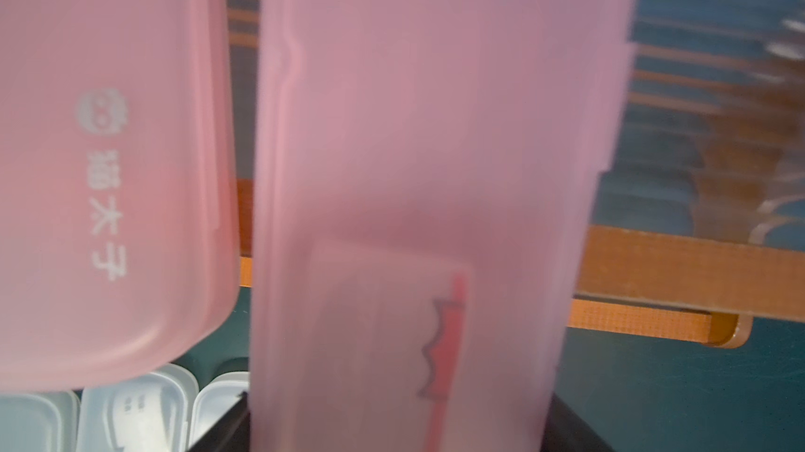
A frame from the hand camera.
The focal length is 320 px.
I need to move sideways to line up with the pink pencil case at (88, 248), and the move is 0.073 meters to the left.
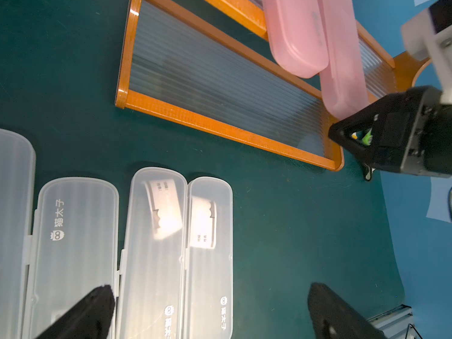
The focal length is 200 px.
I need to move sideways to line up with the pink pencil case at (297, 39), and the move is 0.076 meters to the right.
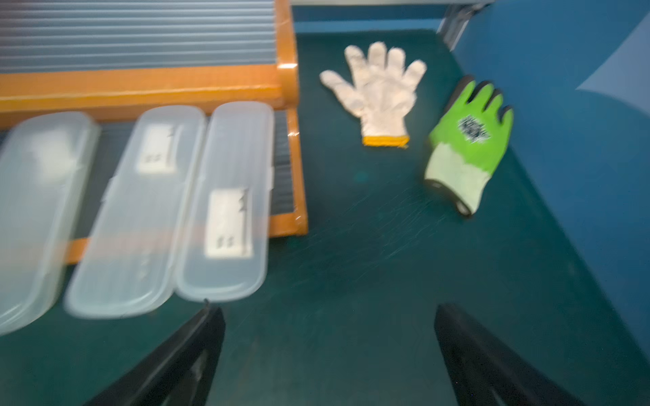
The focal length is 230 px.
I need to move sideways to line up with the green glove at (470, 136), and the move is 0.203 meters to the right.
